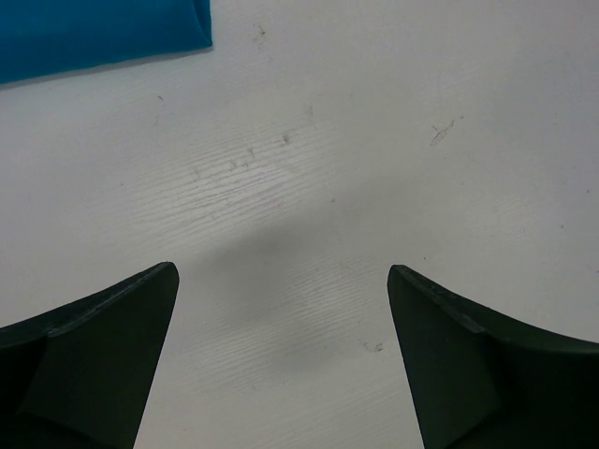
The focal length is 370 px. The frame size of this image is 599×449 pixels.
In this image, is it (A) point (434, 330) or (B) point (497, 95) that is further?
(B) point (497, 95)

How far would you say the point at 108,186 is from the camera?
0.281 metres

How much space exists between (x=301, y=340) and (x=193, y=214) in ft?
0.439

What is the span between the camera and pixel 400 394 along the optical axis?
310mm

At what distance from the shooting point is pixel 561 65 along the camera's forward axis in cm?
31.1

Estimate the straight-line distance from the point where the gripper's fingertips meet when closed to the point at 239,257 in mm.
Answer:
148

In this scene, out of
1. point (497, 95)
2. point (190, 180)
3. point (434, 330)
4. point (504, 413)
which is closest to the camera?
point (504, 413)

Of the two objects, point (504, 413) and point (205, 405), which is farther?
point (205, 405)

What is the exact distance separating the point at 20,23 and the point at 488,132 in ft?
1.160

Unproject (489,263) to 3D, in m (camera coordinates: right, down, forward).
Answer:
(0.167, 0.028, 0.313)

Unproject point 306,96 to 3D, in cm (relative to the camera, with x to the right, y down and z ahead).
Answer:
(0.9, -10.7, 29.2)

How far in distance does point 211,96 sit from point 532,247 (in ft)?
0.982

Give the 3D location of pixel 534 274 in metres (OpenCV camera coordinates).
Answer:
(0.210, 0.039, 0.318)

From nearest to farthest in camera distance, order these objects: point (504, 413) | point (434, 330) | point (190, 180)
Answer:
point (504, 413), point (434, 330), point (190, 180)

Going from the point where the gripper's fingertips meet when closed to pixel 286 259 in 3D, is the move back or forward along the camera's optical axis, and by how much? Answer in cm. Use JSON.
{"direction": "forward", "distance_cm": 14.6}

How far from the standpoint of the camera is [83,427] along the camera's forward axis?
86 millimetres

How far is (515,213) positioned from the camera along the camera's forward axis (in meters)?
0.313

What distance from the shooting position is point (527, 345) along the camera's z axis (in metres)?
0.067

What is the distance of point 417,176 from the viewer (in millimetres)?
303

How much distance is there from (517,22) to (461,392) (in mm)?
342

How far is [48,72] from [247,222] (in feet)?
0.610

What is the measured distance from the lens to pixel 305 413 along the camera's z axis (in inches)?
11.93

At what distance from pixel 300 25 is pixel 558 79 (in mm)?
226

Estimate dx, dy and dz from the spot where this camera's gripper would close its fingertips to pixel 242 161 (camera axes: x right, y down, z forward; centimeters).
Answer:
(-3.6, -7.1, 14.0)

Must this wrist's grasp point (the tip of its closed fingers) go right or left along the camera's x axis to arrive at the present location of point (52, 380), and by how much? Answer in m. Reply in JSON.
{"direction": "left", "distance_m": 0.045}

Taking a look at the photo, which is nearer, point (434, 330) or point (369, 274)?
point (434, 330)

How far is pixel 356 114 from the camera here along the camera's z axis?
0.296 metres
